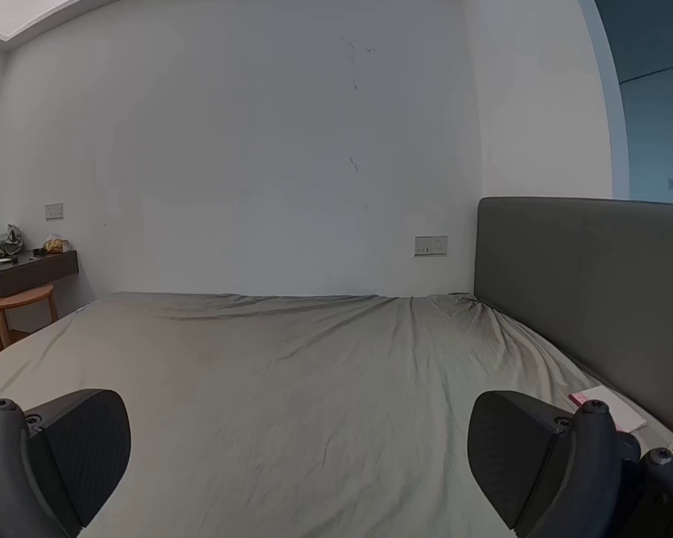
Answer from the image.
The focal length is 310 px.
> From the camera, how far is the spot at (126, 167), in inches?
approximately 52.3 in
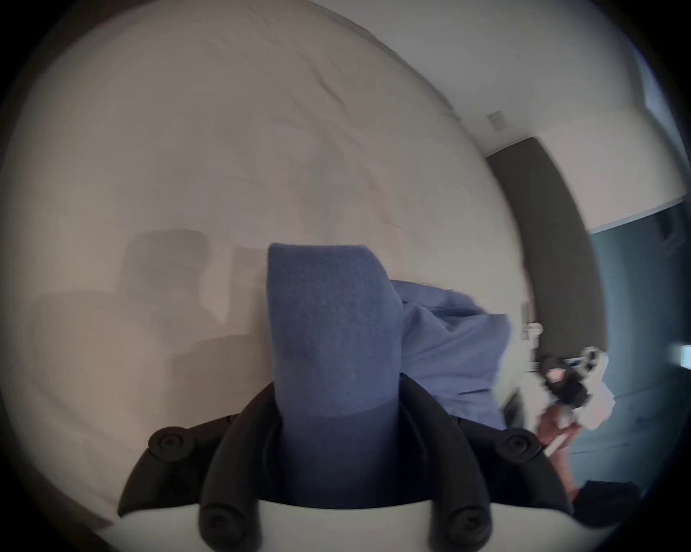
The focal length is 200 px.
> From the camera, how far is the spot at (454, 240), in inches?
approximately 10.2 in
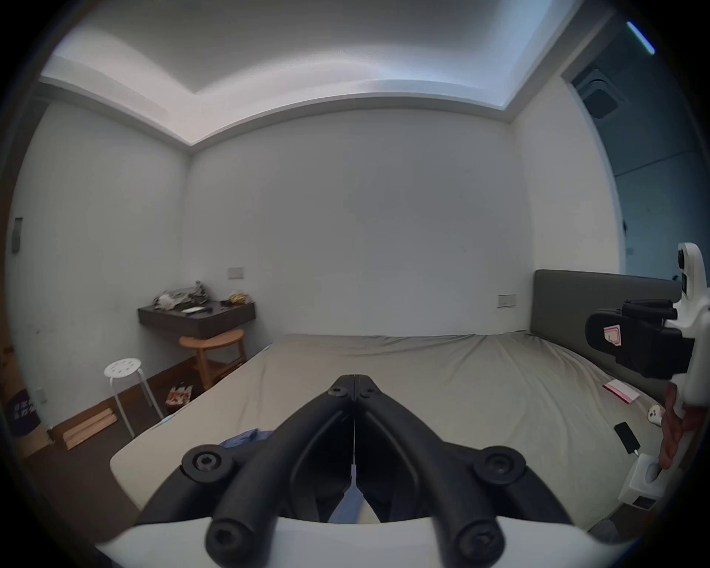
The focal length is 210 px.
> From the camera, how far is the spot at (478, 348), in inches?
approximately 45.4 in
